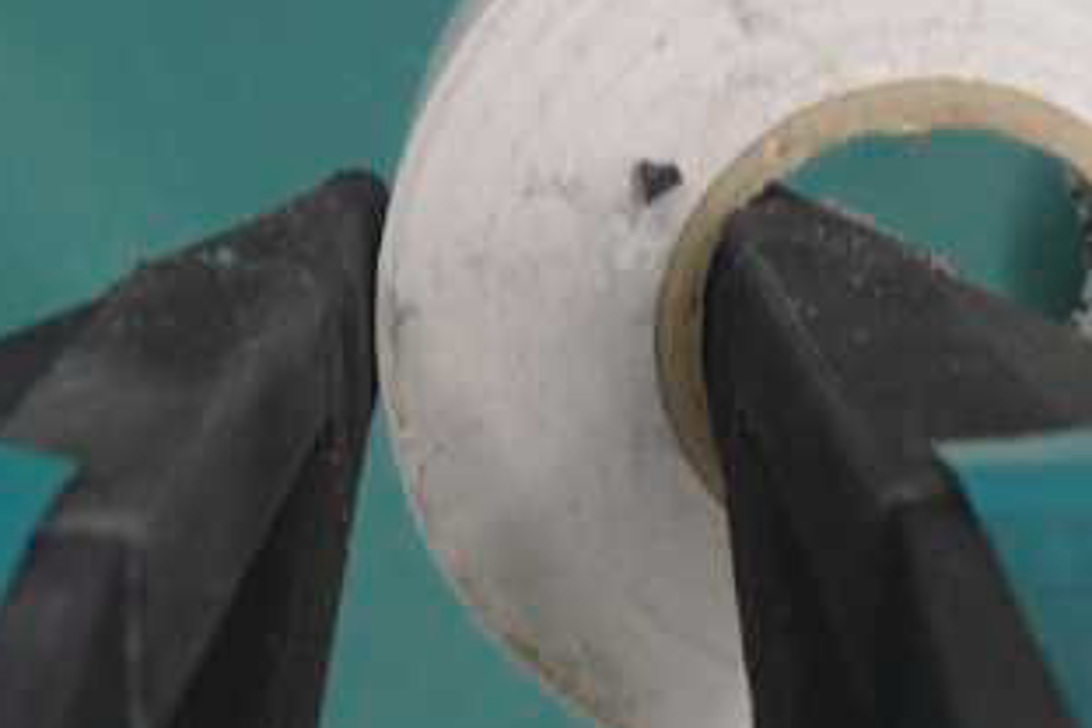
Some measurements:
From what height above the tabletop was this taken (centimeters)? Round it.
37
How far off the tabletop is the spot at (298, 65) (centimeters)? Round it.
0
